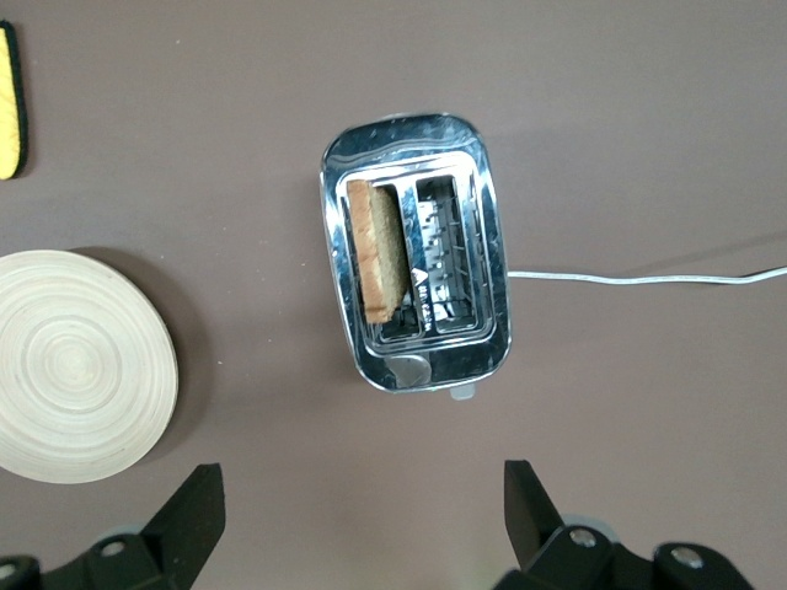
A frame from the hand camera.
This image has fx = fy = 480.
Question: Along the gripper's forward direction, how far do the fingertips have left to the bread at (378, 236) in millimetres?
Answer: 249 mm

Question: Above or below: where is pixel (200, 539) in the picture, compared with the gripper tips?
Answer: Below

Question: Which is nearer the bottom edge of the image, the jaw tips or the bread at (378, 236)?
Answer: The jaw tips

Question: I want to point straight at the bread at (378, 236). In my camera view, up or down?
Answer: Up

